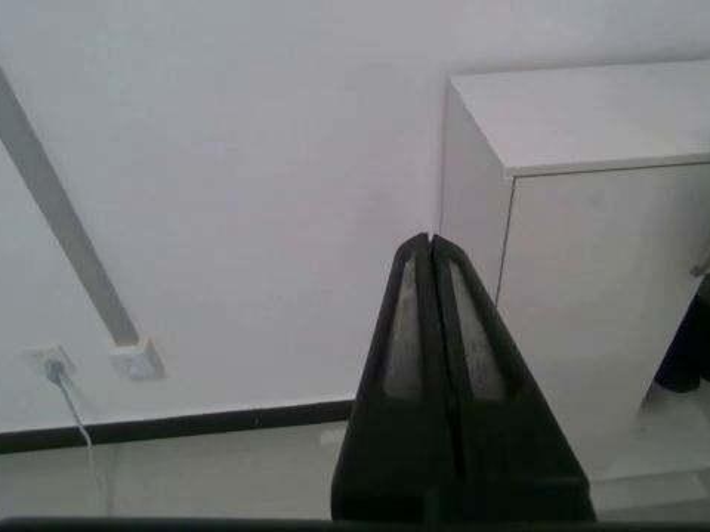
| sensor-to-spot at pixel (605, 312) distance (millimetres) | 474 |
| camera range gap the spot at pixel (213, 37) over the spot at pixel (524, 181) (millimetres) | 167 |
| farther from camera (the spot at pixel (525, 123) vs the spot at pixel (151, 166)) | spot at pixel (151, 166) |
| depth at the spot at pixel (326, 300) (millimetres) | 773 |
